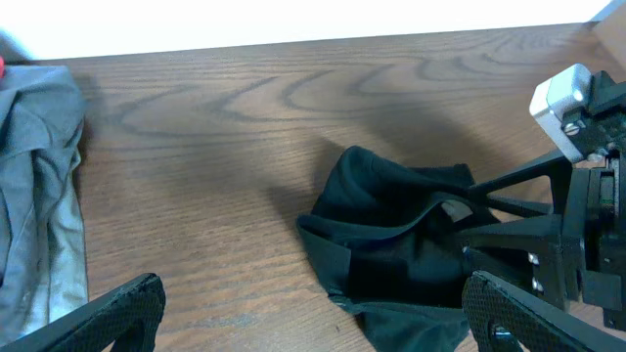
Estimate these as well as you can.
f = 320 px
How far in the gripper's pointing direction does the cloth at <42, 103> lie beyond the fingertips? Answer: 18.9cm
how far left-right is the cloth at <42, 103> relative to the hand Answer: 22.6cm left
